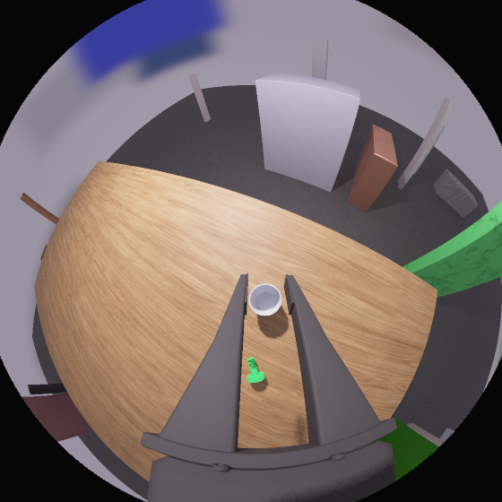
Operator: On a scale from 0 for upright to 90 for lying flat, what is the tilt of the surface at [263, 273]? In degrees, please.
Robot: 90°
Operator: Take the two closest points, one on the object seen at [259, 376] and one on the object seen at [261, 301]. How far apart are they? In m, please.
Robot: 0.08m
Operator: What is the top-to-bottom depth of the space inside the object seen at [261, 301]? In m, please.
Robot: 0.04m
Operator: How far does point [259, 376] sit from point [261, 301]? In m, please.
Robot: 0.13m
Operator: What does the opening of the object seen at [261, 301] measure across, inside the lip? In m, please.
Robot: 0.05m
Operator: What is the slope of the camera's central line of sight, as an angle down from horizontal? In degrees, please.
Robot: 68°
